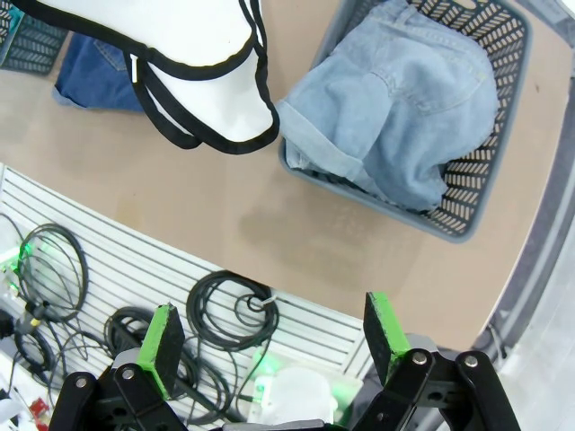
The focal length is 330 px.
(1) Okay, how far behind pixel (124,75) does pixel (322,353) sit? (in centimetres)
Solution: 24.5 cm
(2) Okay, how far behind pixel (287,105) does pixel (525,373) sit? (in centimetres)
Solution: 87.4 cm
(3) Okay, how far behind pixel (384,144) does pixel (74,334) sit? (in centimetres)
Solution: 31.1 cm
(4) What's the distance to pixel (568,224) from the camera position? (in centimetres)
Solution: 121.5 cm
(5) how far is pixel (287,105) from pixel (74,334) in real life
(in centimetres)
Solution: 74.9 cm
